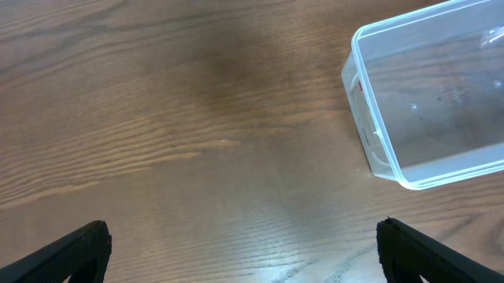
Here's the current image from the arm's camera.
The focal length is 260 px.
Give the lateral move that would center the gripper on the container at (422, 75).
(a) 24.6cm right
(b) 24.6cm left
-> a
tcp to the container along the approach axis, how far
(a) 50.3cm
(b) 18.1cm
(c) 30.2cm
-> c
